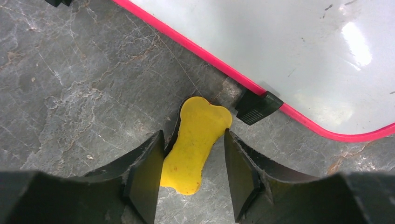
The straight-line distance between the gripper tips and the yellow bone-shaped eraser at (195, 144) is 0.4 in.
